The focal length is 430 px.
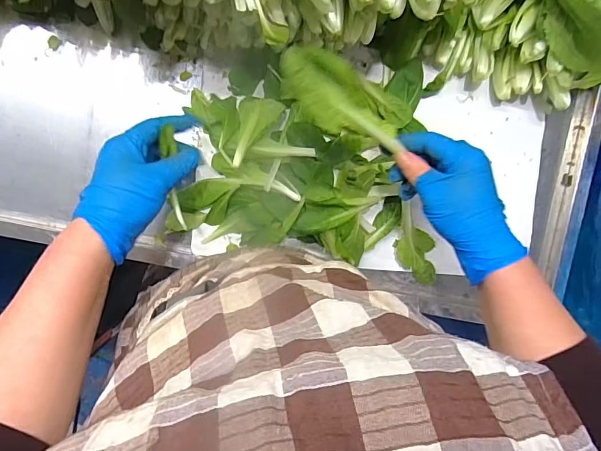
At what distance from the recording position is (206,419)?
7.23 inches

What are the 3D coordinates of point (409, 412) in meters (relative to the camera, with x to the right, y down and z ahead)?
(0.045, 0.078, 0.180)

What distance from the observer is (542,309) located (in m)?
0.352

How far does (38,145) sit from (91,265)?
27.5cm

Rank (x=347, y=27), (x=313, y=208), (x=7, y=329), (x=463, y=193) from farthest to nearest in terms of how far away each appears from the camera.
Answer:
(x=313, y=208), (x=347, y=27), (x=463, y=193), (x=7, y=329)

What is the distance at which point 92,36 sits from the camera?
524 mm

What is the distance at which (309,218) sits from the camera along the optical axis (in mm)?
487

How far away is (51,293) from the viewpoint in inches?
12.48

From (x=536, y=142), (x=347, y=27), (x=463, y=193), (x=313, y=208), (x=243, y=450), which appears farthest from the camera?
(x=536, y=142)

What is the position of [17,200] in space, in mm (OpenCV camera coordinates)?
(-350, -31, 533)

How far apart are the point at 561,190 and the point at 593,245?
80mm

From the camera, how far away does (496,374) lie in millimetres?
201

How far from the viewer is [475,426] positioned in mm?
175

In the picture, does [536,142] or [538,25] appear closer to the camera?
[538,25]

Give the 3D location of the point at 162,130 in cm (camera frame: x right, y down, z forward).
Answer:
(-13.1, -8.9, 40.7)

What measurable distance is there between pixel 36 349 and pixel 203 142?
0.300 m

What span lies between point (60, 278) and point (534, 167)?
542 millimetres

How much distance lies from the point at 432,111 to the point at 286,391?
1.541 feet

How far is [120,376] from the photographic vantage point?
29.8cm

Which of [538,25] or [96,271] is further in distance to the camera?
[538,25]

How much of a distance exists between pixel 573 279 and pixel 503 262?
25.3cm

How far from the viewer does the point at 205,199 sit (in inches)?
19.97

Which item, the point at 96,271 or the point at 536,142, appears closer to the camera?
the point at 96,271
